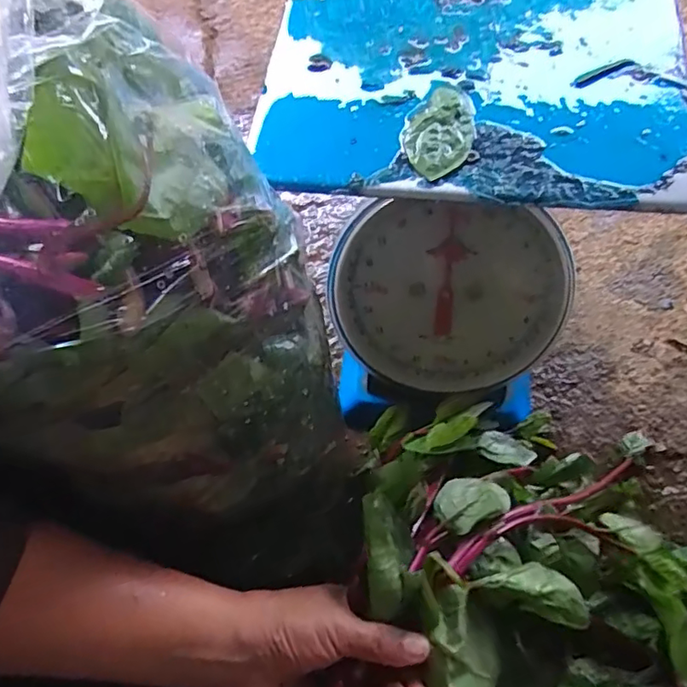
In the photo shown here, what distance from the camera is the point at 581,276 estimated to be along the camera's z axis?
63.4 centimetres

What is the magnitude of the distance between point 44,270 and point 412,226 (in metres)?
0.336

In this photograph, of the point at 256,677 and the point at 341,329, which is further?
the point at 341,329

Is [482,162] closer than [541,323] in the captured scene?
Yes

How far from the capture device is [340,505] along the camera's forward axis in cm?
50.9

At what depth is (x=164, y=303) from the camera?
8.32 inches

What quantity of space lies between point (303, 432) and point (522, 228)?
0.244 metres

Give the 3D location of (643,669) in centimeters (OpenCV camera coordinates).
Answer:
(22.4, 24.4, 42.2)

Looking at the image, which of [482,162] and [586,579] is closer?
[482,162]

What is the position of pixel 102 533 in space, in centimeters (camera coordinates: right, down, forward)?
(-14.2, 11.2, 33.3)

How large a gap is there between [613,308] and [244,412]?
0.476 metres

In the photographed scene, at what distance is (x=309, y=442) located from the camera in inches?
15.68

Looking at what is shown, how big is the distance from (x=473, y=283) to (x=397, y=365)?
0.350 ft

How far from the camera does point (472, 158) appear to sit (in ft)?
1.195

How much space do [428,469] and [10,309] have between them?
0.343 m

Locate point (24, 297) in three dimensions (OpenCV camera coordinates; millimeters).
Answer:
(-113, -16, 200)

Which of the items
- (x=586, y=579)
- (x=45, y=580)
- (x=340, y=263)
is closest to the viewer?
(x=45, y=580)

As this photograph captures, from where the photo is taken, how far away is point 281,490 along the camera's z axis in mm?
391

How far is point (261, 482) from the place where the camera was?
0.363 meters

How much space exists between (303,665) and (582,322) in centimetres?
45.2

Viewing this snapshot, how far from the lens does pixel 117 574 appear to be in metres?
0.308

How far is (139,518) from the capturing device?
0.334 metres

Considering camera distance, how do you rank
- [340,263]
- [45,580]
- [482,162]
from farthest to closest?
[340,263] > [482,162] > [45,580]
